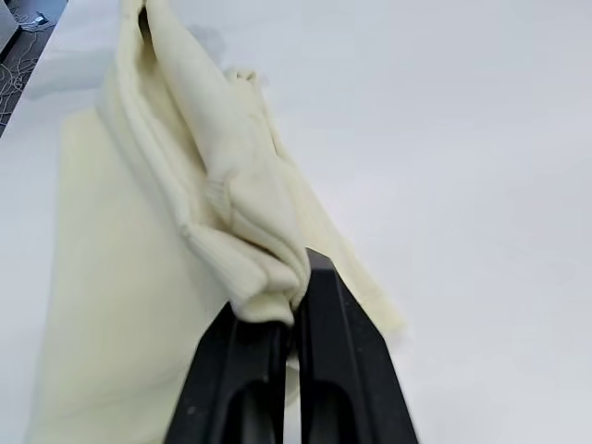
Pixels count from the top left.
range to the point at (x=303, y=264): 6.8 centimetres.
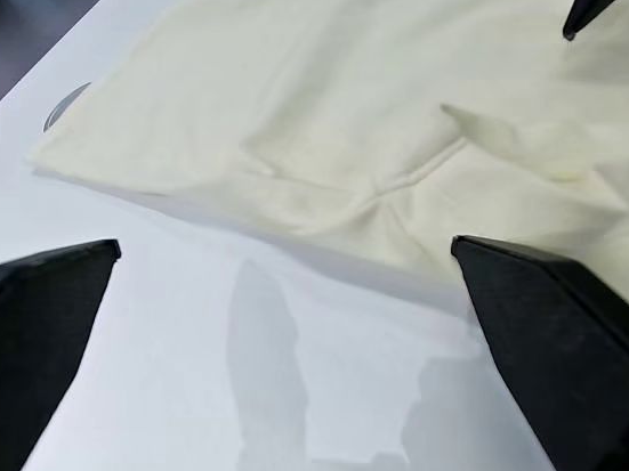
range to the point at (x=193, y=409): 12.6 centimetres.
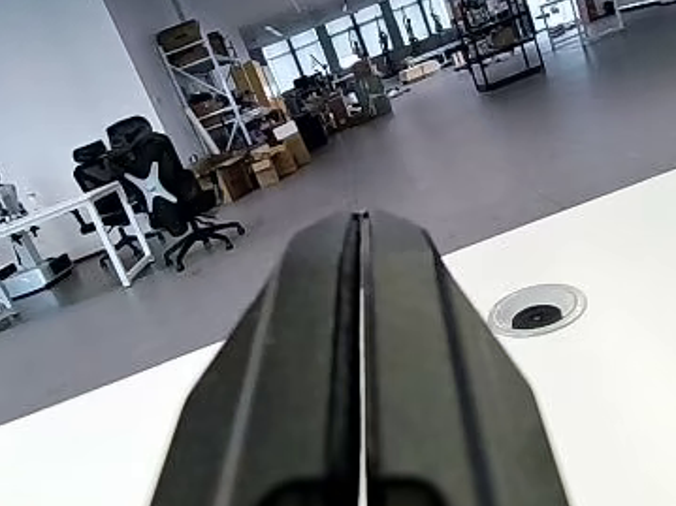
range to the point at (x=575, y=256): 46.2 centimetres.
